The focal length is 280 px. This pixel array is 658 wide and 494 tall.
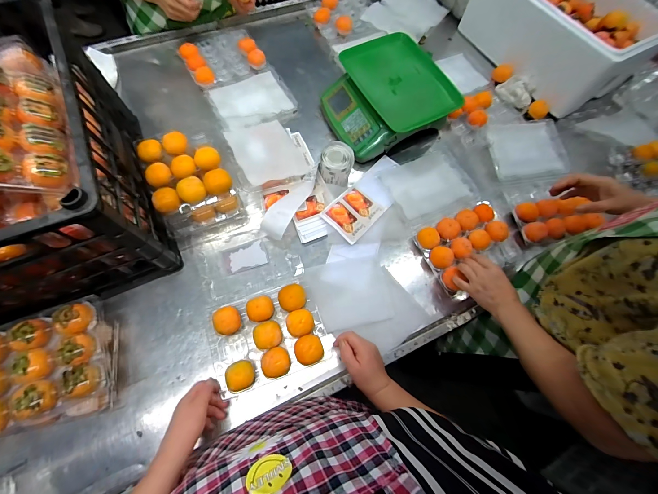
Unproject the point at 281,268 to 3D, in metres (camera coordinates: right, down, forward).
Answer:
(-0.109, 0.049, 0.650)

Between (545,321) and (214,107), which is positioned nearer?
(545,321)

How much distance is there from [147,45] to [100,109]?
497 millimetres

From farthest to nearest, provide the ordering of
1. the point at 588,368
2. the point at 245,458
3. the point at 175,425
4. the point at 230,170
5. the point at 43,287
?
the point at 230,170
the point at 43,287
the point at 175,425
the point at 588,368
the point at 245,458

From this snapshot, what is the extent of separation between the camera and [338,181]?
71.1 centimetres

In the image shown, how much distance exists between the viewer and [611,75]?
2.642 feet

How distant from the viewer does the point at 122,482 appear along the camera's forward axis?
0.490 m

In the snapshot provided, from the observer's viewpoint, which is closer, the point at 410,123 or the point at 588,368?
the point at 588,368

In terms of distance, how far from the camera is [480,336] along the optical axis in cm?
65.3

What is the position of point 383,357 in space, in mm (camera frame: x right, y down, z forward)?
(110, 220, 565)

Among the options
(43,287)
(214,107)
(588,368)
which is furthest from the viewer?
(214,107)

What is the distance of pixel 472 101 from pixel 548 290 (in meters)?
0.610

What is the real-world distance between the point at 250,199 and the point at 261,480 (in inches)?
24.11

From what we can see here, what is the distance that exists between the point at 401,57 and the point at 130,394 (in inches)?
39.20

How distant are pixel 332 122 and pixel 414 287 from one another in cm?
48.7

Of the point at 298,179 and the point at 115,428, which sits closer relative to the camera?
the point at 115,428

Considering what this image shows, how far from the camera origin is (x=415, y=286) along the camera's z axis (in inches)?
26.21

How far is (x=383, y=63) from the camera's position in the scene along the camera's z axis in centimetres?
75.1

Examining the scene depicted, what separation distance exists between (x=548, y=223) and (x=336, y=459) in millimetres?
765

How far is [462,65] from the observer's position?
957mm

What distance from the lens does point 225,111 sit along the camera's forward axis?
77.9 cm

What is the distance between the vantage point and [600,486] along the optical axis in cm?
98.1

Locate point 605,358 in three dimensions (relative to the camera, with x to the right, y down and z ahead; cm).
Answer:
(31.7, 12.8, 32.5)
